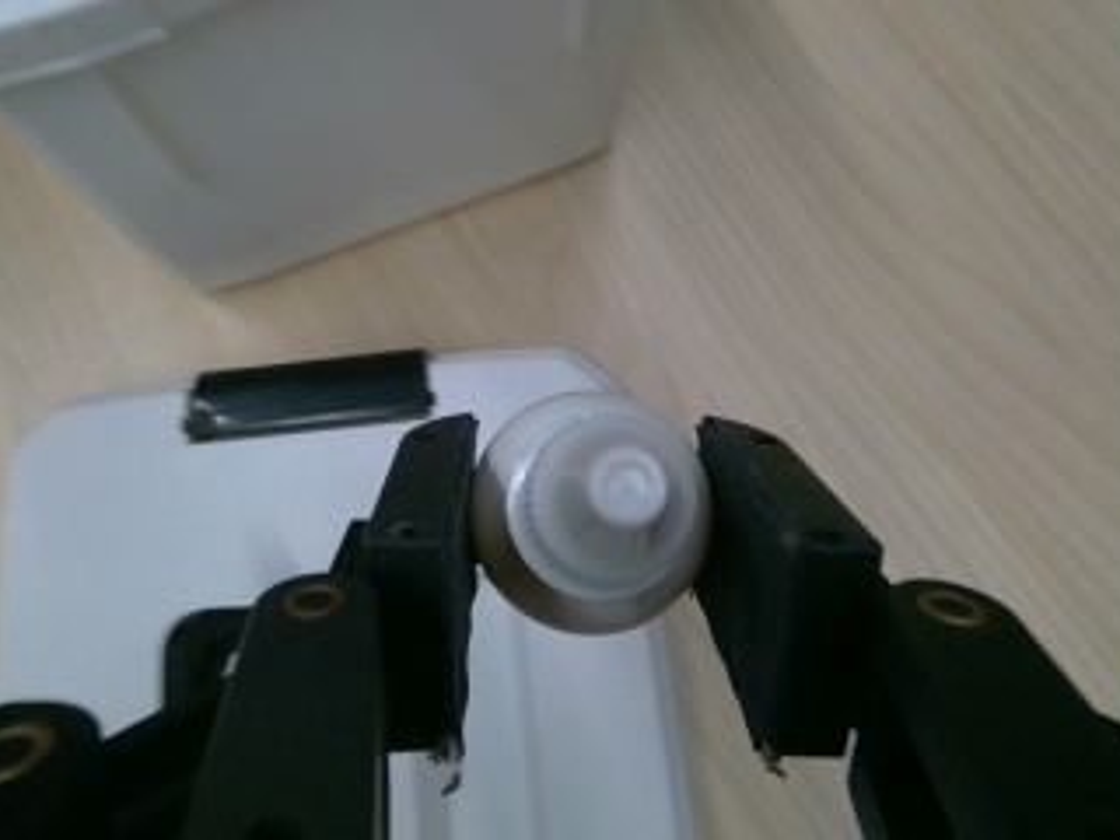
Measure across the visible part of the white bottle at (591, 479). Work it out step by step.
Real span: about 2.8 cm
Edges: (591, 393), (591, 631)
Span in the image = 631 - 393 = 238 px
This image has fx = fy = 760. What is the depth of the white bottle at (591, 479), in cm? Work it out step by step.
Distance from the camera = focal length * real span / span in the image = 760 * 2.8 / 238 = 8.9 cm
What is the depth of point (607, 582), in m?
0.087
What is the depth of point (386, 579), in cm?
7.4
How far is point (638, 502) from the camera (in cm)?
8.6
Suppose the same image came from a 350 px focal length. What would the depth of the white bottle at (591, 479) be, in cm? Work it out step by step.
Distance from the camera = focal length * real span / span in the image = 350 * 2.8 / 238 = 4.1 cm
